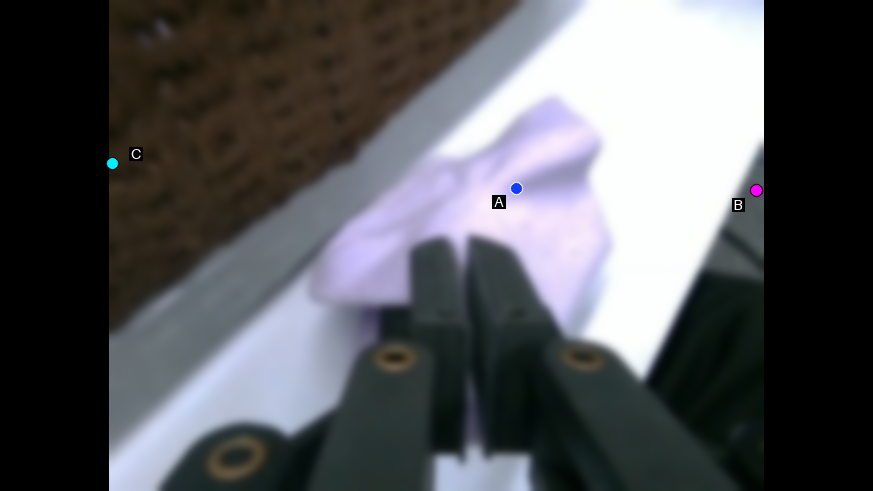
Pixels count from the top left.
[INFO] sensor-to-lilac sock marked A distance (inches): 5.7
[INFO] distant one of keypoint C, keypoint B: keypoint B
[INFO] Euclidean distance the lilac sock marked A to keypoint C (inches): 4.2
